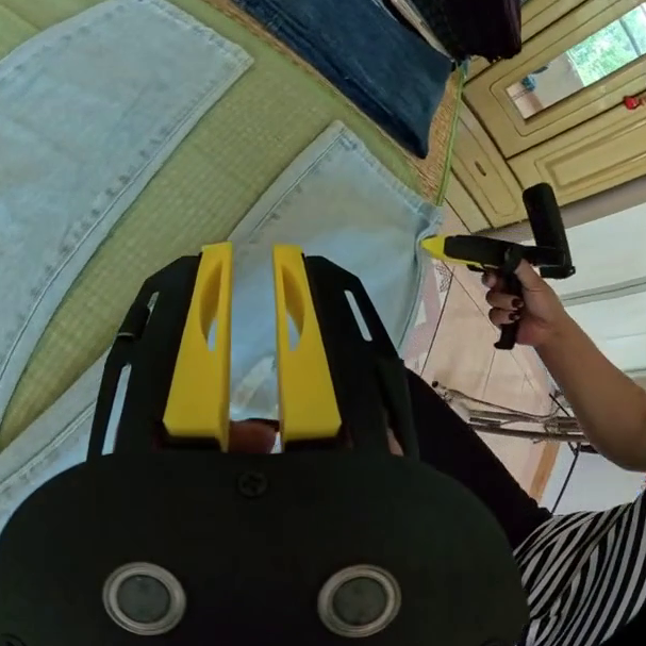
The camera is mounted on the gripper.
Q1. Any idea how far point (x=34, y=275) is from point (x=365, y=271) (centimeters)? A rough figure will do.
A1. Approximately 32 centimetres.

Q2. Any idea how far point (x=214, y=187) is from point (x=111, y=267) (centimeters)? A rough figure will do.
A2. Approximately 12 centimetres.

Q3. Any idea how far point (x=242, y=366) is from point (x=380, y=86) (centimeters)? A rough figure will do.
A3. Approximately 41 centimetres.

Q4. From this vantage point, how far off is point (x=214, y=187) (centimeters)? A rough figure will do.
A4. The depth is 24 centimetres.

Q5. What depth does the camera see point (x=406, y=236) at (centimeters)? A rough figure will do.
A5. It's 37 centimetres away.

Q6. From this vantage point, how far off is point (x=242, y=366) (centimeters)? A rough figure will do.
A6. Approximately 25 centimetres.

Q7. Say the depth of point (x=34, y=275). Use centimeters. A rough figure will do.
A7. Close to 16 centimetres.

